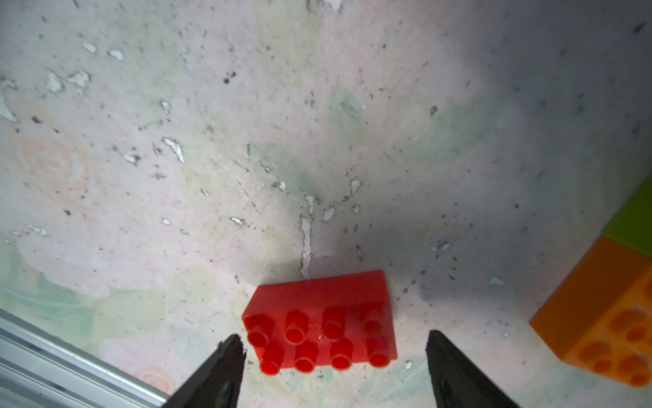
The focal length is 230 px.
From where this photo was taken, how far away is the spot at pixel 598,231?
a) 34 centimetres
b) 18 centimetres
c) 66 centimetres
d) 9 centimetres

d

Tell me how far it is between the spot at pixel 539,40 and the spot at pixel 162,315.
a) 20 centimetres
b) 63 centimetres
c) 35 centimetres
d) 113 centimetres

a

Who's closer to the camera, the spot at pixel 162,315 or the spot at pixel 58,129?
a) the spot at pixel 58,129
b) the spot at pixel 162,315

a

So how far away from us is the spot at pixel 458,149 in this picture?
a) 9 centimetres
b) 34 centimetres
c) 21 centimetres
d) 14 centimetres

a

Who's closer to the camera, the spot at pixel 353,395 or the spot at pixel 391,264?
a) the spot at pixel 391,264
b) the spot at pixel 353,395

a

What's the distance to the spot at pixel 539,40 from the camera position?
a) 7 centimetres
b) 21 centimetres
c) 12 centimetres

a

Taking depth into account, what's the distance between the spot at pixel 458,149 and the spot at pixel 58,129?
a) 30 centimetres
b) 16 centimetres
c) 9 centimetres
d) 56 centimetres

b

